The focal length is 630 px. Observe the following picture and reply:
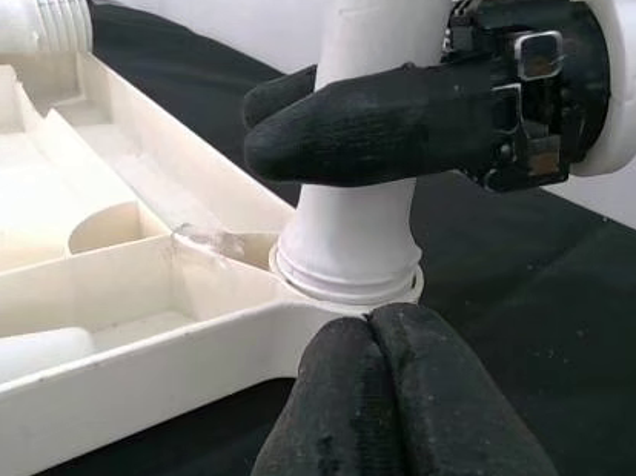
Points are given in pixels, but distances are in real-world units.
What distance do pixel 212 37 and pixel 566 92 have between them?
0.496 metres

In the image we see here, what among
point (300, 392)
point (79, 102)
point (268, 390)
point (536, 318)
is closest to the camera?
point (300, 392)

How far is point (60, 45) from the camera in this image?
1.196ft

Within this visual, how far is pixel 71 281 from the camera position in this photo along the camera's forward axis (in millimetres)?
214

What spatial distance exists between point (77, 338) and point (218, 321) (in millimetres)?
49

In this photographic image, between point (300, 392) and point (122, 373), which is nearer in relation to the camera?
point (300, 392)

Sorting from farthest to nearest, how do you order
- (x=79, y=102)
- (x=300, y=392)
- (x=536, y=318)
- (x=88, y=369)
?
(x=79, y=102) > (x=536, y=318) > (x=88, y=369) > (x=300, y=392)

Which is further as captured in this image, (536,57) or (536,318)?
(536,318)

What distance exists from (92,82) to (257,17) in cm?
22.1

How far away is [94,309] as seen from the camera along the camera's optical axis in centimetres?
22.3

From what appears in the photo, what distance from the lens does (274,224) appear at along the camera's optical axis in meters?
0.260

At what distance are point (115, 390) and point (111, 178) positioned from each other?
12.3cm

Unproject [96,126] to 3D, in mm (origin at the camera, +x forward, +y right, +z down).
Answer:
(374, -129, -65)

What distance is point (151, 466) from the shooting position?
0.620 ft

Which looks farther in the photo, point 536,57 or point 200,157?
point 200,157

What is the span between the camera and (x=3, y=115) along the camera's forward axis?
0.359 m

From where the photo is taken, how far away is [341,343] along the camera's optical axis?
0.082 metres

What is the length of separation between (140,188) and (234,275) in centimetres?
12.8

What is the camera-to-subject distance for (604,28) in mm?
174

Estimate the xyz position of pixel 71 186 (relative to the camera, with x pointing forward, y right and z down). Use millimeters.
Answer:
(314, -121, -25)

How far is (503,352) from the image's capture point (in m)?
0.256

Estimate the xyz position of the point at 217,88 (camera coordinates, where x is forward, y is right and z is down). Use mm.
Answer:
(496, -77, -115)

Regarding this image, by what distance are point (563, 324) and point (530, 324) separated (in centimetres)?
1.6
